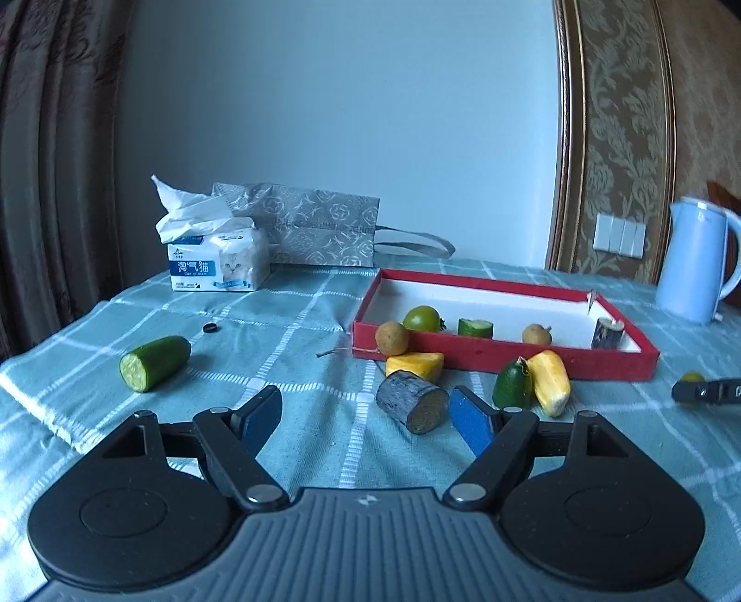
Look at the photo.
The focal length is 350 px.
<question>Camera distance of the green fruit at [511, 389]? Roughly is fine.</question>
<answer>~23 centimeters.</answer>
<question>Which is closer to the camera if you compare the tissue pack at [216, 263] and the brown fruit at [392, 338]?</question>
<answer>The brown fruit.</answer>
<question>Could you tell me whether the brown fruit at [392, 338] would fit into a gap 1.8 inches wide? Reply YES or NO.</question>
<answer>YES.</answer>
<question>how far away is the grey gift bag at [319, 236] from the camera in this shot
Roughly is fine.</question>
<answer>~55 centimeters.</answer>
